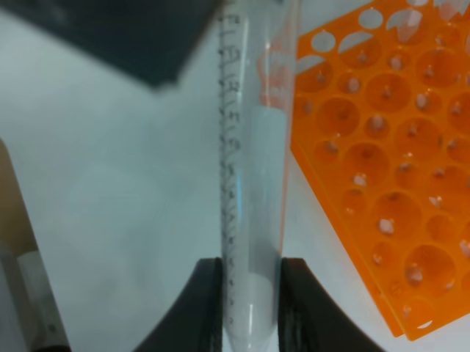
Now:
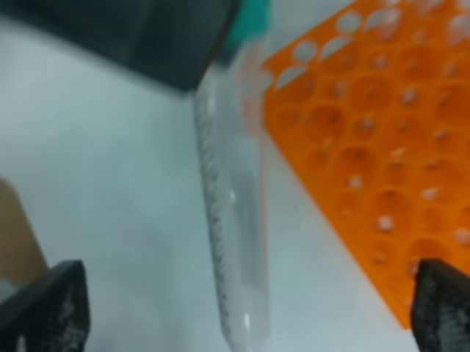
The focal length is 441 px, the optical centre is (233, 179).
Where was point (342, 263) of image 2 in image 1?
[335, 265]
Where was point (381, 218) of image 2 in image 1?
[385, 221]
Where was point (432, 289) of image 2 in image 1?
on the gripper
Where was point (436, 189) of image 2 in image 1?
[444, 197]
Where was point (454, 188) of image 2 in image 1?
[462, 199]
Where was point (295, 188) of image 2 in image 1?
[295, 182]
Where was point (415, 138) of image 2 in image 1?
[427, 143]
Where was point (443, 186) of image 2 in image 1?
[451, 195]
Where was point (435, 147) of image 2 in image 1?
[448, 155]
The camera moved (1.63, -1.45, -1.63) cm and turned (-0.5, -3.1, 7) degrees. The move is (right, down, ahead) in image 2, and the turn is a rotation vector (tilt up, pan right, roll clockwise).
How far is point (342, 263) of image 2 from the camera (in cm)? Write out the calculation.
Same point in image 1: (335, 265)
Lens distortion: small
Corrected for the turn = (335, 265) rotated by (0.5, 3.1, -7) degrees = (370, 248)
Parallax in x = 370 - 342 = 28 px
Pixels from centre = 370 - 233 = 137 px
Depth = (focal length × move right - pixels from centre × move ahead) / parallax = (441 × 1.63 - 137 × (-1.63)) / 28 = (718.83 - (-223.31)) / 28 = 942.14 / 28 = 33.6 cm
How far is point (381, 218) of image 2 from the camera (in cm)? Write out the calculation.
Same point in image 1: (385, 221)
Lens distortion: small
Corrected for the turn = (385, 221) rotated by (0.5, 3.1, -7) degrees = (416, 197)
Parallax in x = 416 - 381 = 35 px
Pixels from centre = 416 - 233 = 183 px
Depth = (focal length × move right - pixels from centre × move ahead) / parallax = (441 × 1.63 - 183 × (-1.63)) / 35 = (718.83 - (-298.29)) / 35 = 1017.12 / 35 = 29.1 cm
